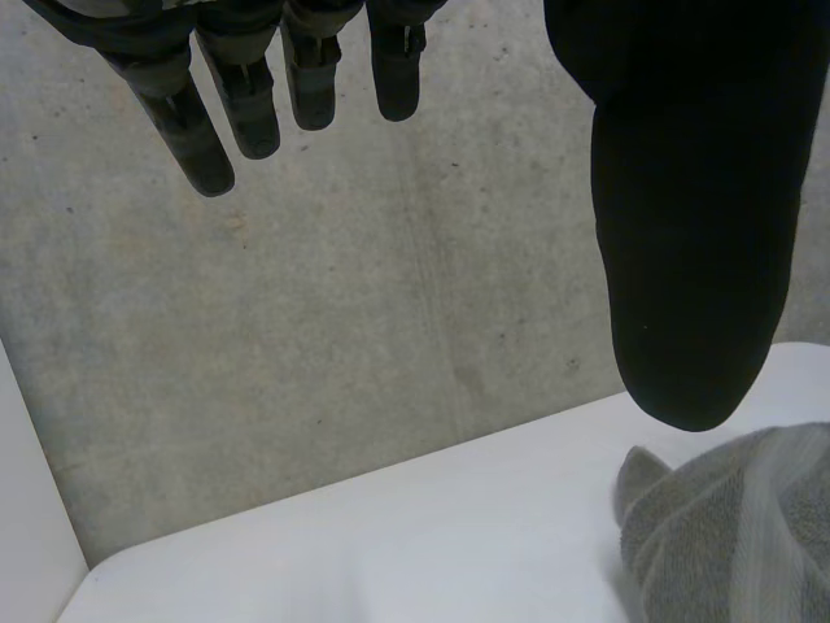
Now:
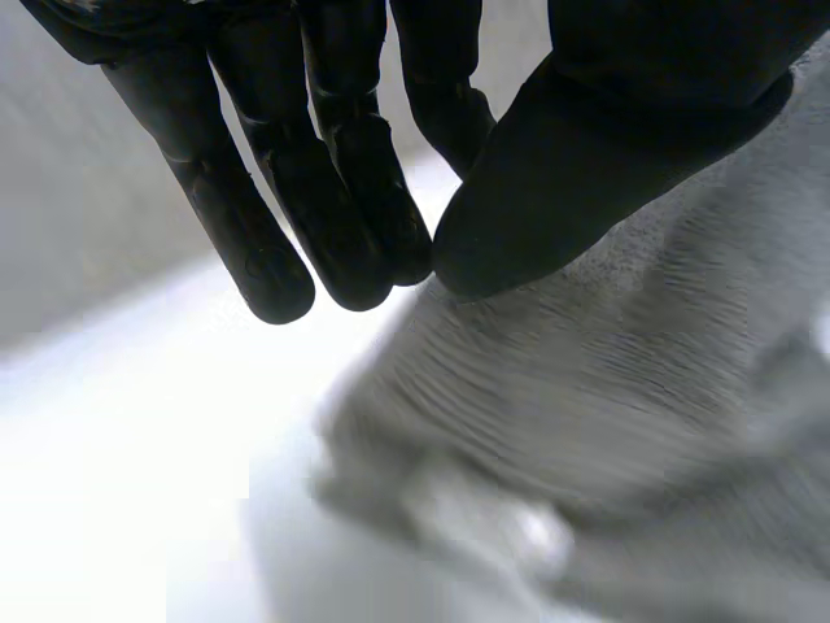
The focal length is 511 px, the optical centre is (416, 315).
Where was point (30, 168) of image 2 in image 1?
[252, 384]
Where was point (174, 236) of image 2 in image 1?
[337, 447]
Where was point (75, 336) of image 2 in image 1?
[243, 520]
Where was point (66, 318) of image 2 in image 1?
[240, 499]
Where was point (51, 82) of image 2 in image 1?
[285, 327]
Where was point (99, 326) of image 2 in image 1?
[262, 515]
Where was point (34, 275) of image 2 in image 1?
[228, 462]
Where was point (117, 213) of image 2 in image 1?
[300, 424]
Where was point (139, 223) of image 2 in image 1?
[314, 434]
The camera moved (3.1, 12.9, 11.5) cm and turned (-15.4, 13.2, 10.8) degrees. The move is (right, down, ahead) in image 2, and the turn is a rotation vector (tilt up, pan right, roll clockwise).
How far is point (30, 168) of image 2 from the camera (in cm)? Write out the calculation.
Match in image 1: (252, 384)
Lens distortion: small
With the camera's turn undone = (252, 384) rotated by (15.4, -13.2, -10.8) degrees = (116, 291)
Disparity in y = 291 - 168 = 123 px
Pixels from centre = 291 - 315 = -24 px
Depth = (focal length * move down - pixels from centre * move ahead) / disparity = (511 * 12.9 - (-24) * 11.5) / 123 = (6591.9 - (-276)) / 123 = 6867.9 / 123 = 55.8 cm
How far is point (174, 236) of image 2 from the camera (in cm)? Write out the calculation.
Match in image 1: (337, 447)
Lens distortion: small
With the camera's turn undone = (337, 447) rotated by (15.4, -13.2, -10.8) degrees = (230, 335)
Disparity in y = 335 - 236 = 99 px
Pixels from centre = 335 - 315 = 20 px
Depth = (focal length * move down - pixels from centre * move ahead) / disparity = (511 * 12.9 - 20 * 11.5) / 99 = (6591.9 - 230) / 99 = 6361.9 / 99 = 64.3 cm
